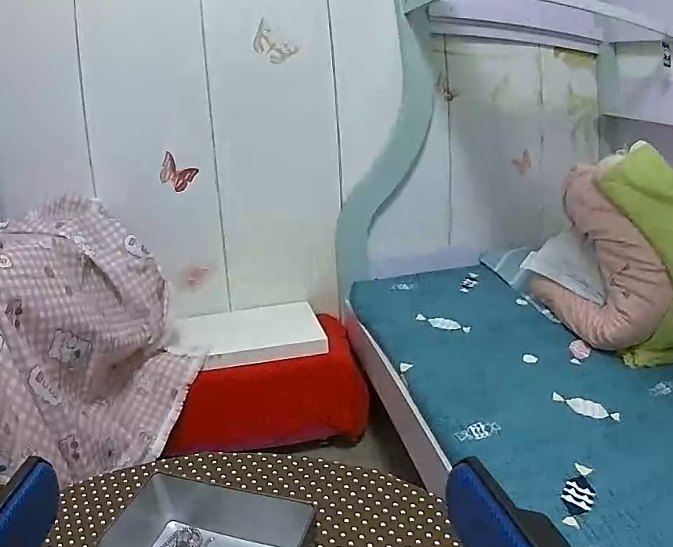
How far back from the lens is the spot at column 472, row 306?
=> 1.47 meters
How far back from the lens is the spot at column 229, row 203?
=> 1.52 meters
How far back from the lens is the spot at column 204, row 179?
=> 1.48 meters
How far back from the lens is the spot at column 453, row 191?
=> 1.68 meters
